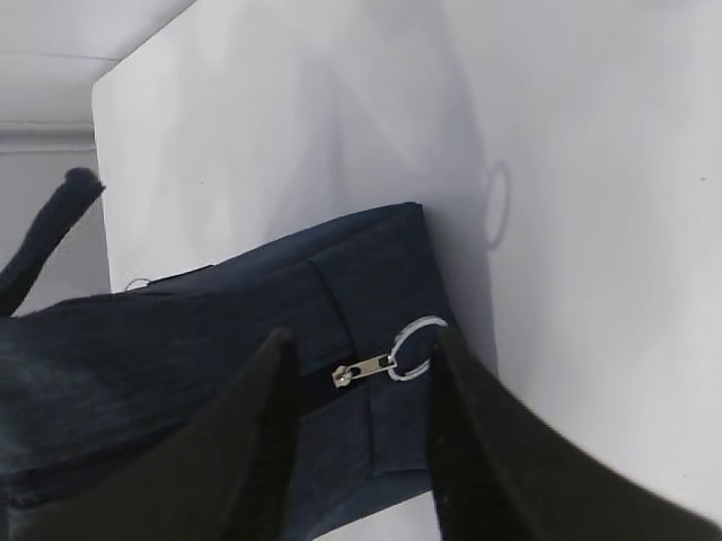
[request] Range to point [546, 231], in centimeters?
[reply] About 24.8 cm from the camera.
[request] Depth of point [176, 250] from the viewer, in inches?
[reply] Close to 23.6 in.
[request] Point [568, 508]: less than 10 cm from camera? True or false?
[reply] true
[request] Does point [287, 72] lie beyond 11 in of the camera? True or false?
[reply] true
